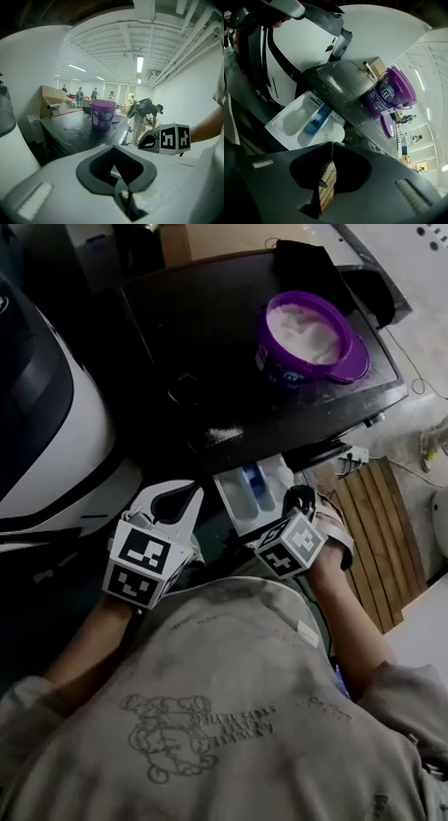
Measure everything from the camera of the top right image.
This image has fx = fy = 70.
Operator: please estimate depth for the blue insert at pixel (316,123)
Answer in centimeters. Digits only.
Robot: 18
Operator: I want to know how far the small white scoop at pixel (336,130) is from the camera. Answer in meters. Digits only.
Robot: 0.13
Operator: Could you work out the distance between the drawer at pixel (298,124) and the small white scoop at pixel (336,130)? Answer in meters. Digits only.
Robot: 0.12
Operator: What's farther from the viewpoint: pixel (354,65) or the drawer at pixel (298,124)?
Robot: pixel (354,65)
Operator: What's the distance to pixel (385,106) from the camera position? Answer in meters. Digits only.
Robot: 0.20
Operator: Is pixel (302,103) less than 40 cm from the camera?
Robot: Yep.
